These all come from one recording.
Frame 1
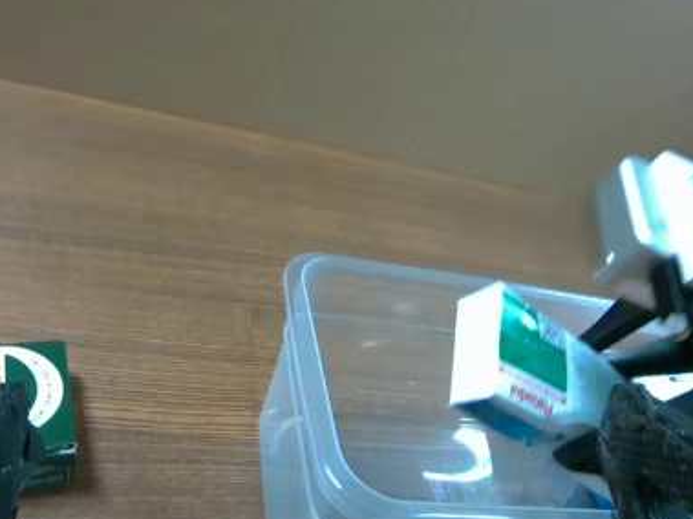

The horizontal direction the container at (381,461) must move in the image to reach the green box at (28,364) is left.
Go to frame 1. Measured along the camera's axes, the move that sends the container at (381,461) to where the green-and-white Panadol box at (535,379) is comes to 5.0 cm right, 6.8 cm up and 8.4 cm back.
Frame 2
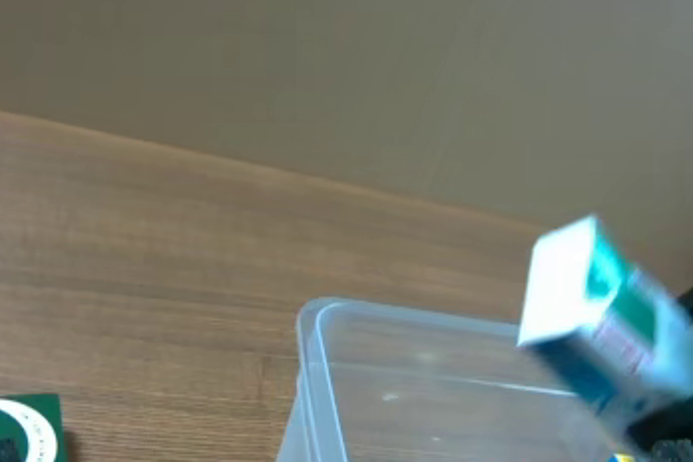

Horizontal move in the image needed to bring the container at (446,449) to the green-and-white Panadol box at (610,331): right.
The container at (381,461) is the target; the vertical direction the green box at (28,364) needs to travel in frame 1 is down.
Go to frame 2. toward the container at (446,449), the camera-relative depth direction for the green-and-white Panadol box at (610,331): farther
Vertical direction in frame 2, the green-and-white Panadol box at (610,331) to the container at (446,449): down.
